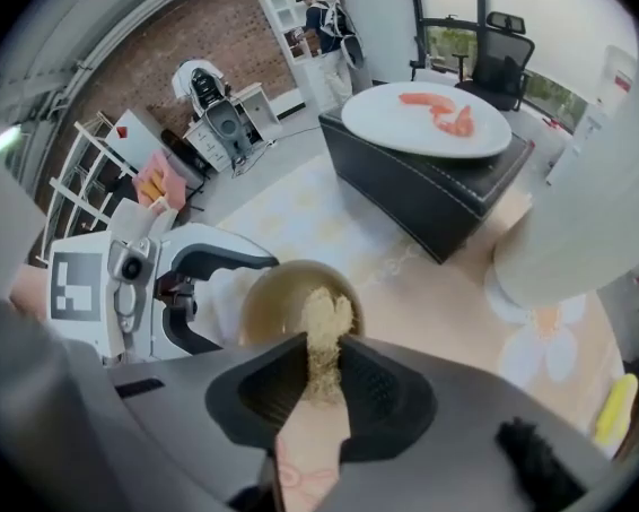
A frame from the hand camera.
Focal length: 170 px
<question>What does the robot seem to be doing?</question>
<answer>It seems to be holding a tan, crumbly-looking item over a bowl.</answer>
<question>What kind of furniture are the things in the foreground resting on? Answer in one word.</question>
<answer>Table</answer>
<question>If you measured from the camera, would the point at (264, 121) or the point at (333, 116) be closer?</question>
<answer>the point at (333, 116)</answer>
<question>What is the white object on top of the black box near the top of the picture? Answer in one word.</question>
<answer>Plate</answer>
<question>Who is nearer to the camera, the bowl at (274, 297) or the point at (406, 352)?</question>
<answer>the point at (406, 352)</answer>
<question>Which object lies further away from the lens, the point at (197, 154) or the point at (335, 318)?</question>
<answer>the point at (197, 154)</answer>
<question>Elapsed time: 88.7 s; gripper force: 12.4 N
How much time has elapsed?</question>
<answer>The elapsed time is 88.7 s.</answer>
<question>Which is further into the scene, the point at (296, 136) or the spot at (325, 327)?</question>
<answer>the point at (296, 136)</answer>
